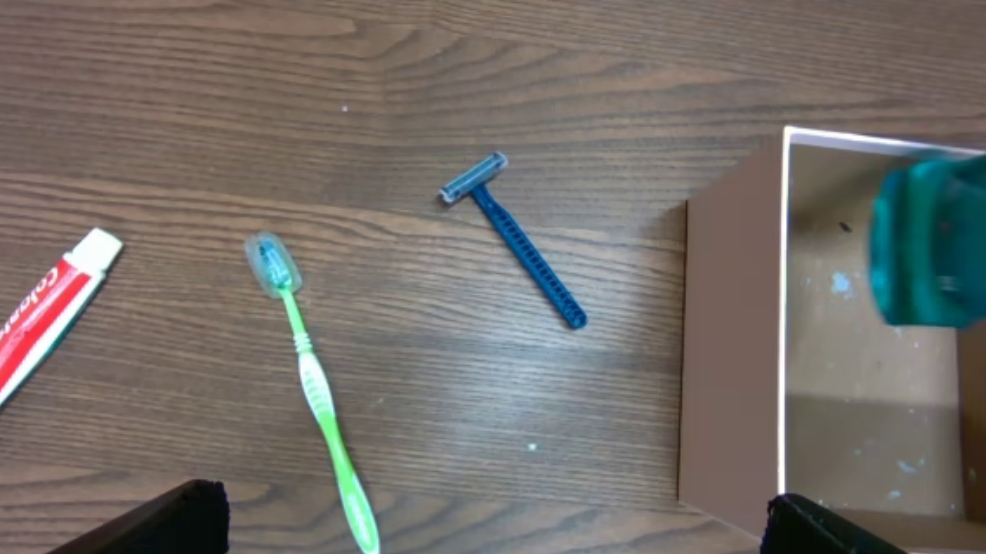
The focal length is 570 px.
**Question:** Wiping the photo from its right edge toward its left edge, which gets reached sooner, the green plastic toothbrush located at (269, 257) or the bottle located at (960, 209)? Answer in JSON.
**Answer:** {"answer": "the bottle"}

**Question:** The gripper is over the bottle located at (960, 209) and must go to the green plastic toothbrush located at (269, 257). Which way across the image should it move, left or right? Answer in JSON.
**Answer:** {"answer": "left"}

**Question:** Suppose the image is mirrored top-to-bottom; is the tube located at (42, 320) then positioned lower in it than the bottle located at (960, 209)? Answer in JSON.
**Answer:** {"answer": "no"}

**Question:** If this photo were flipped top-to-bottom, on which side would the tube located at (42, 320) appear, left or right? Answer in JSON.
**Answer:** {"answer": "left"}

